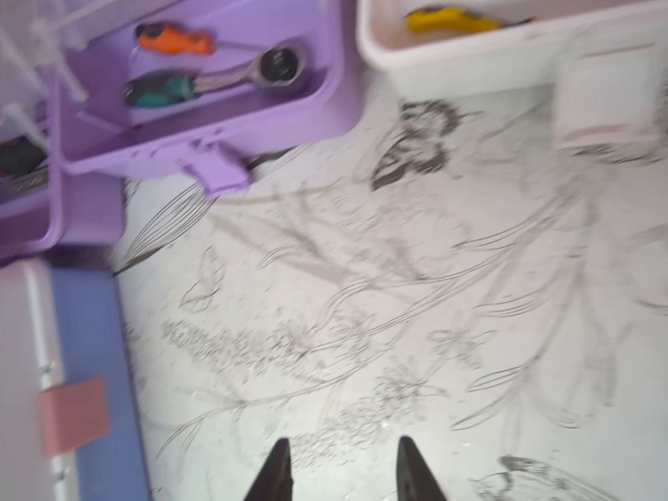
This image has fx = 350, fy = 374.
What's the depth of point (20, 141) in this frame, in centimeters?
41.2 centimeters
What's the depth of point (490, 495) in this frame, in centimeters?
23.5 centimeters
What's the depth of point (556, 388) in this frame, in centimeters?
22.5 centimeters
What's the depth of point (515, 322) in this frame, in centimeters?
23.6 centimeters
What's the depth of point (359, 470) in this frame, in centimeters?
27.1 centimeters
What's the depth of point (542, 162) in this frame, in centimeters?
23.6 centimeters
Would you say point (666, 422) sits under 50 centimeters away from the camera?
yes
